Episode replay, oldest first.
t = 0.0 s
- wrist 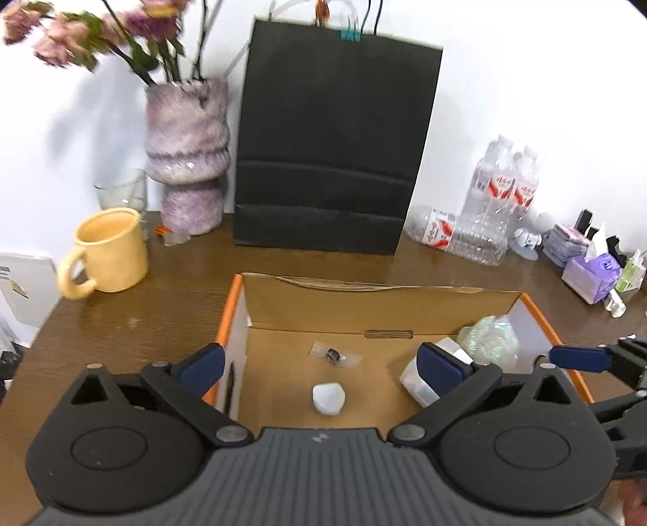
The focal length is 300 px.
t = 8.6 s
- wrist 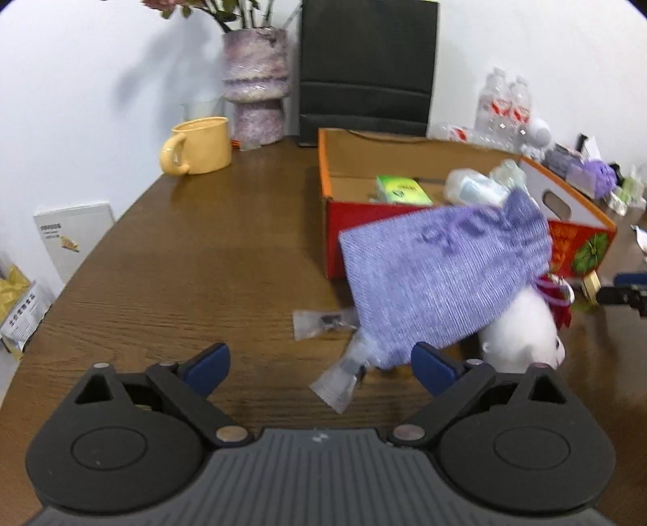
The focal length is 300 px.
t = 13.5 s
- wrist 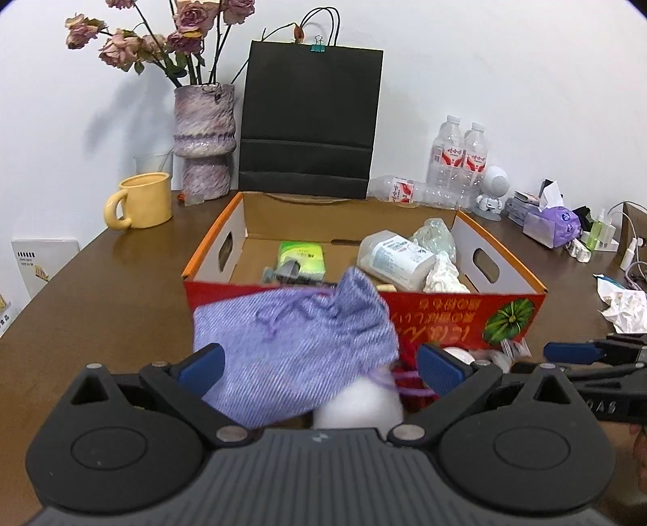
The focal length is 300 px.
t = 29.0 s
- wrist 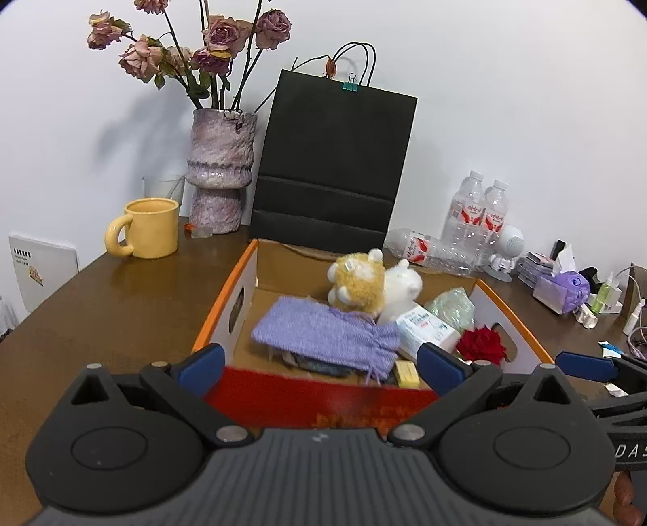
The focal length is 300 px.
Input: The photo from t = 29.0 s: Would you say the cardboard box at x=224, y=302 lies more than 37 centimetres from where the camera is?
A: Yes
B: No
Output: B: No
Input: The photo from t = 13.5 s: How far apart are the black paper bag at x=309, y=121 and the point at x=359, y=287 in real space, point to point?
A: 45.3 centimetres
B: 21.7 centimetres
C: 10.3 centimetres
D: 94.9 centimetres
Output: A: 45.3 centimetres
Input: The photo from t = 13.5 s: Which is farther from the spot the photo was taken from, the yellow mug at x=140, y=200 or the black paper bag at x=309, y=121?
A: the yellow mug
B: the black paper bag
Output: B: the black paper bag
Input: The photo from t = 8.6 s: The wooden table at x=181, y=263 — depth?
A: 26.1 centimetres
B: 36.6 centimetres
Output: A: 26.1 centimetres
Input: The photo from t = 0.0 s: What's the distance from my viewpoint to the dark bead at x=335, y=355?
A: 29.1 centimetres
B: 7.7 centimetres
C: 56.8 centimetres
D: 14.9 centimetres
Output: A: 29.1 centimetres
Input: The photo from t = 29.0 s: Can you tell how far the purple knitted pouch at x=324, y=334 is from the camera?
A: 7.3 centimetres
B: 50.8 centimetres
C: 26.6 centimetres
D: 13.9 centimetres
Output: C: 26.6 centimetres
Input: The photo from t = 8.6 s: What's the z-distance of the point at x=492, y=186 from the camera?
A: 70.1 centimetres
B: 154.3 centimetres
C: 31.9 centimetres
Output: C: 31.9 centimetres
